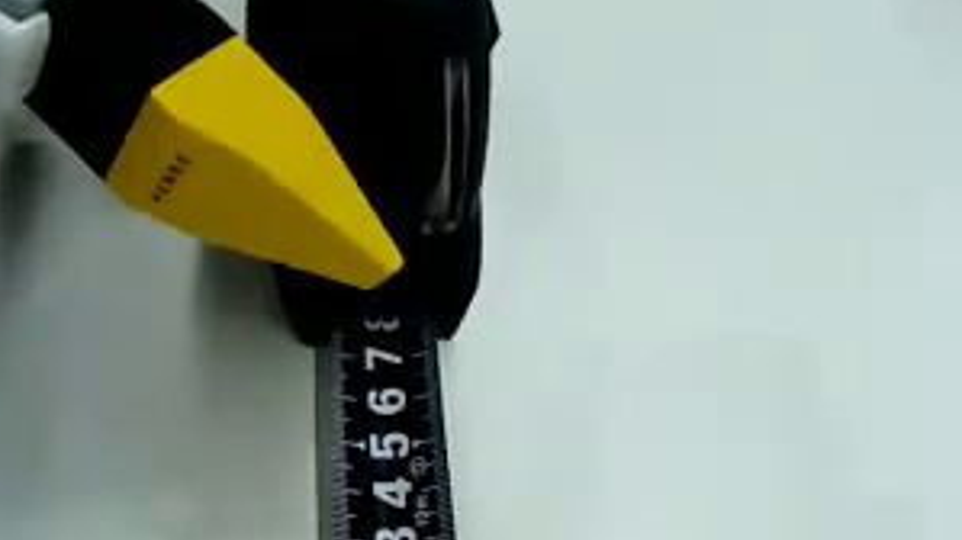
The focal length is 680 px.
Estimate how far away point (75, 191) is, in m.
0.19
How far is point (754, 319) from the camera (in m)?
0.16
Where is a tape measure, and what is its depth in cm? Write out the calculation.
Pixel: (390, 531)
Edge pixels: (322, 507), (447, 496)
Span in the image = sqrt((447 - 322)**2 + (507 - 496)**2) = 125 px
Actual span ~ 2.3 cm
Distance = focal length * actual span / span in the image = 680 * 2.3 / 125 = 12.5 cm
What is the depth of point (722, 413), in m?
0.14
